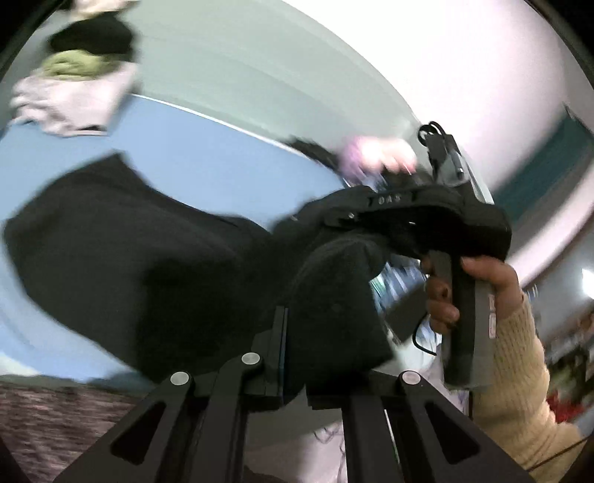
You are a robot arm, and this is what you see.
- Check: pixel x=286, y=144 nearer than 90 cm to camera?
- Yes.
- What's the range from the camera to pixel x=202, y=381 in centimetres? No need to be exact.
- About 7 cm.
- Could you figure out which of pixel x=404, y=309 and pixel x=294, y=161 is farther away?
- Pixel x=294, y=161.
